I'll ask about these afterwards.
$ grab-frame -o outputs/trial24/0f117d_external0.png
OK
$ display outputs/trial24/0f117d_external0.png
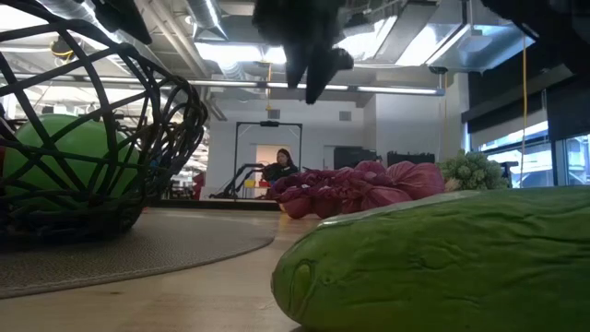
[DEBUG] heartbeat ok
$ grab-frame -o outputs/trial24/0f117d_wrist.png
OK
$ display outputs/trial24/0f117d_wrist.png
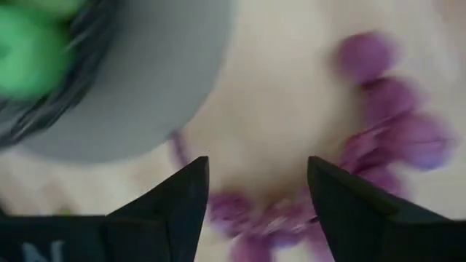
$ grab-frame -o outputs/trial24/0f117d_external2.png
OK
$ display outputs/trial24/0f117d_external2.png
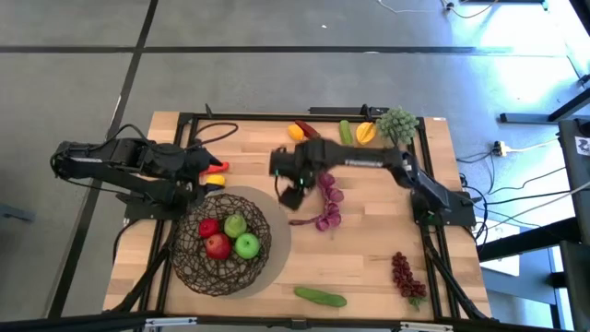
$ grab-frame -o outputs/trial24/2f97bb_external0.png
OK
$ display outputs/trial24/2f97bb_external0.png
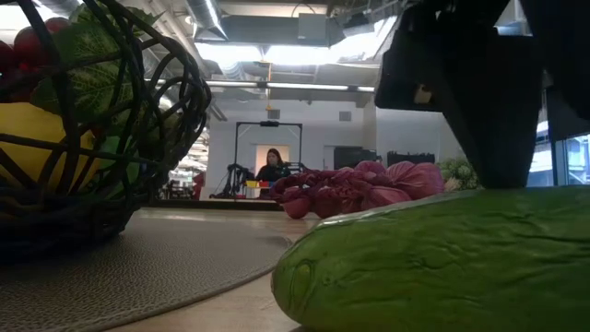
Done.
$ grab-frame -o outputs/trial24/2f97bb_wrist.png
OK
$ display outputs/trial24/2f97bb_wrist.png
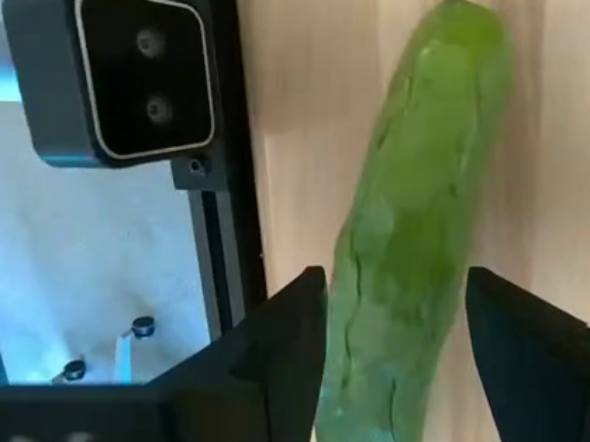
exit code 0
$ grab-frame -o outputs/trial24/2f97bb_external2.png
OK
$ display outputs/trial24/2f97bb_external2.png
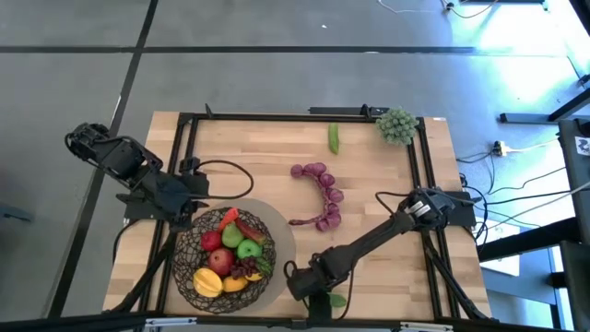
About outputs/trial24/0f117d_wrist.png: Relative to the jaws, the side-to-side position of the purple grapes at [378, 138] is one hundred fifteen millimetres to the right.
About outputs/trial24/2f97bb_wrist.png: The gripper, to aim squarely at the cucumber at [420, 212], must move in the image up.
